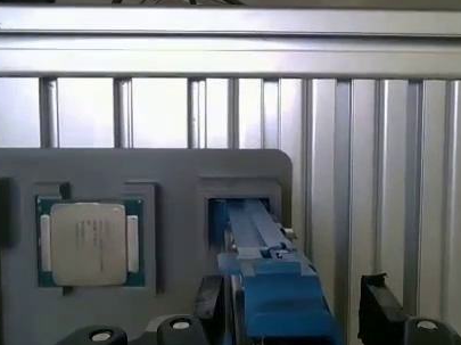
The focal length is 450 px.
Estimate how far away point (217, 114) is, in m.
0.25
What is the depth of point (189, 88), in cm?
24.7
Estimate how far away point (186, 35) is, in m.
0.24
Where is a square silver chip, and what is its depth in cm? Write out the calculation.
Pixel: (89, 253)
Opposite edges: (88, 203), (88, 286)
Span in pixels = 286 - 203 = 83 px
Physical span ≈ 4.3 cm
Distance = focal length * physical span / span in pixels = 450 * 4.3 / 83 = 23.3 cm
